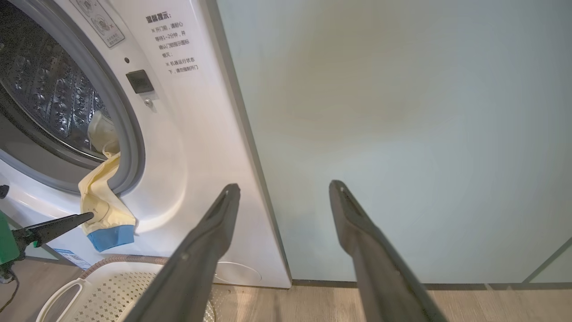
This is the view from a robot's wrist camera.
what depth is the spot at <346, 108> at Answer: Around 20.2 centimetres.
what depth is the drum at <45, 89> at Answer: Around 41.2 centimetres.
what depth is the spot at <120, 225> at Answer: Around 38.1 centimetres.
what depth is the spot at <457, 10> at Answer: Around 14.6 centimetres.
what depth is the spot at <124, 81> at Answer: Around 22.9 centimetres.
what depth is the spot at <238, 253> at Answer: Around 40.0 centimetres.
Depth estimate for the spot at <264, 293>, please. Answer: 50.7 centimetres, roughly.
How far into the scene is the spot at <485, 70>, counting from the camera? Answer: That's 16.8 centimetres.
